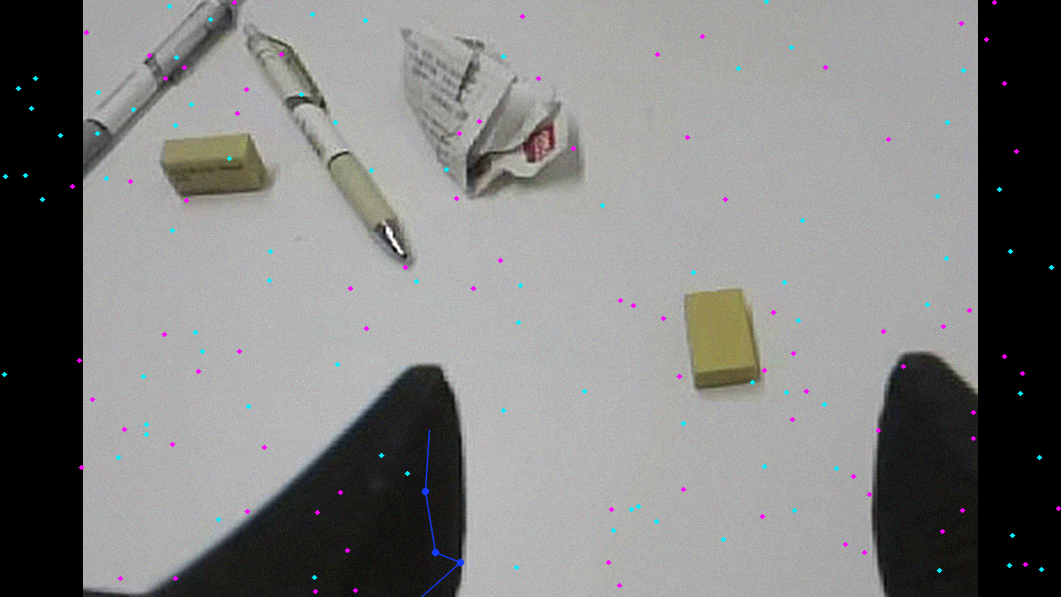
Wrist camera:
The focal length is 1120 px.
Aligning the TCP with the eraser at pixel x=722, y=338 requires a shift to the right.
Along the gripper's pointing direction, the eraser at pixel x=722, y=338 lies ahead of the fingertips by 22.4 centimetres.
